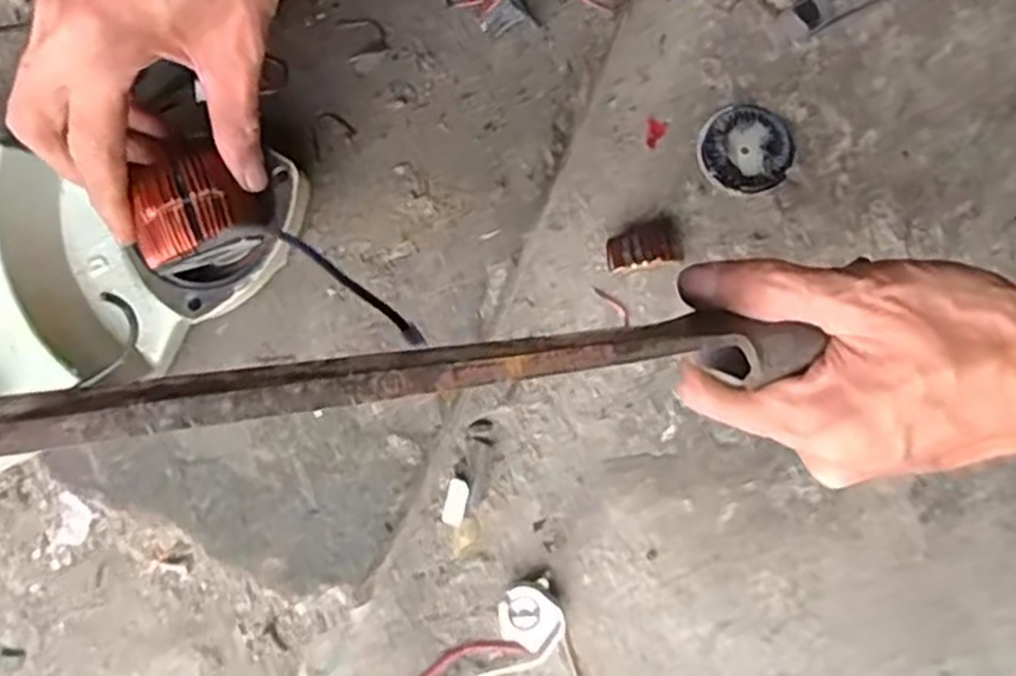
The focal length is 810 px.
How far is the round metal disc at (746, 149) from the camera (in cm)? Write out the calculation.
Edge pixels: (696, 150), (797, 150)
True size ≈ 5.6 cm
Size in pixels = 797 - 696 = 101 px
Distance from the camera = focal length × true size / size in pixels = 810 × 5.6 / 101 = 44.9 cm
